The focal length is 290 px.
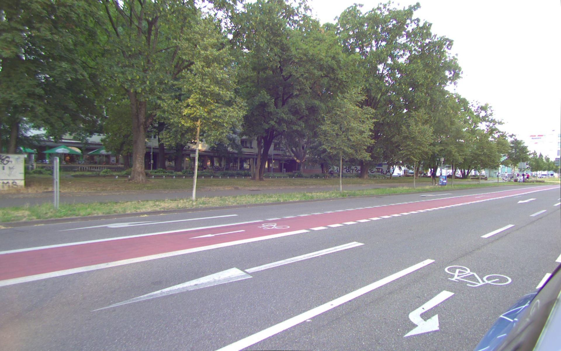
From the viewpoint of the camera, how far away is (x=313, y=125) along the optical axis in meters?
22.4

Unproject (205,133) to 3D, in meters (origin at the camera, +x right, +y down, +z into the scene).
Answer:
(-2.86, -1.51, 11.70)

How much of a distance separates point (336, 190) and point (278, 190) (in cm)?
389

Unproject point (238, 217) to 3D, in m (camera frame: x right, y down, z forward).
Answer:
(-1.24, 1.40, 9.32)

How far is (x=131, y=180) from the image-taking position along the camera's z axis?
17.5 m

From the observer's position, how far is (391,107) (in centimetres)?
2608

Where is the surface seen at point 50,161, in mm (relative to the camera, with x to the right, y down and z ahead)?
(-31299, -1452, 40118)

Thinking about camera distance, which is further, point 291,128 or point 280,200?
point 291,128

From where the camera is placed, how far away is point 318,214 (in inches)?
402

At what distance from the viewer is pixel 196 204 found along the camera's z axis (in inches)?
448

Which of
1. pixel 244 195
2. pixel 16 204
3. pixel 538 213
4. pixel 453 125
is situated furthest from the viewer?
pixel 453 125

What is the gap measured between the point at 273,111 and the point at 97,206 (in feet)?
34.0

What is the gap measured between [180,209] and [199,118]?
3374mm

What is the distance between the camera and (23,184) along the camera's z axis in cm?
1295

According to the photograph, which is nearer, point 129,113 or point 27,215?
point 27,215

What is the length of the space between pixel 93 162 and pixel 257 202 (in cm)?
4227

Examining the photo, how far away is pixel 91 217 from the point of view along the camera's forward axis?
8779 millimetres

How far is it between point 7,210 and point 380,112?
25716mm

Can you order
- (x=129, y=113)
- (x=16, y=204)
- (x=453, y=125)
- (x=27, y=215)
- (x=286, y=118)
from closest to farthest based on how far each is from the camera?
1. (x=27, y=215)
2. (x=16, y=204)
3. (x=286, y=118)
4. (x=129, y=113)
5. (x=453, y=125)

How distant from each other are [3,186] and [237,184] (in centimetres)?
1165

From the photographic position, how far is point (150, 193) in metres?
14.7

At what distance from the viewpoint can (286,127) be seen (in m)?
17.5

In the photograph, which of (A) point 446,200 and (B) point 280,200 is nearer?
(B) point 280,200
